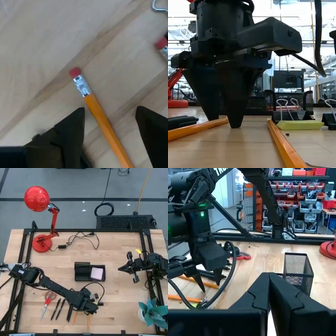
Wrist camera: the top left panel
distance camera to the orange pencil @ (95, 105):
9 cm
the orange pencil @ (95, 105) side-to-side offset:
Left 1 cm
